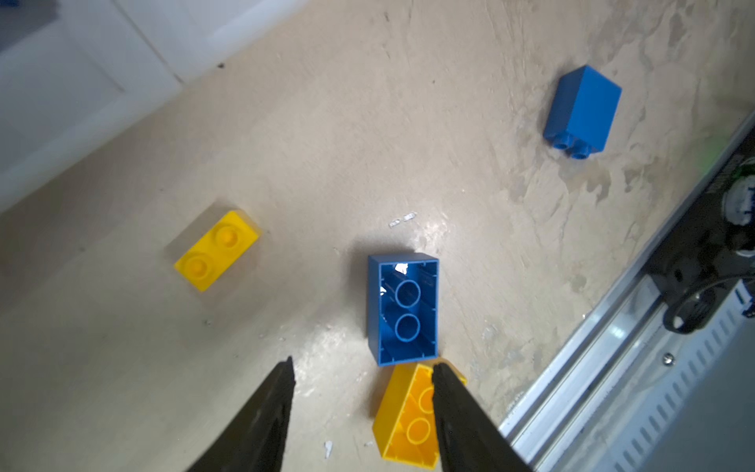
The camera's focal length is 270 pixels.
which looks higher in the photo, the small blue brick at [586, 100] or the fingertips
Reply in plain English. In the photo, the small blue brick at [586, 100] appears higher than the fingertips.
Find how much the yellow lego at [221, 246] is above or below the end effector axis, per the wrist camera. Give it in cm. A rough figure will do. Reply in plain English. It's 3 cm up.
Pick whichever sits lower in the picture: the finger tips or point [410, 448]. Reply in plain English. In the picture, point [410, 448] appears lower than the finger tips.
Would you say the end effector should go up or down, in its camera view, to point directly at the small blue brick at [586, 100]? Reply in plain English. Needs to go up.
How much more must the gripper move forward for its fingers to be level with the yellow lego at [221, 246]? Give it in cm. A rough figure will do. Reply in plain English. Roughly 3 cm ahead of the tips.
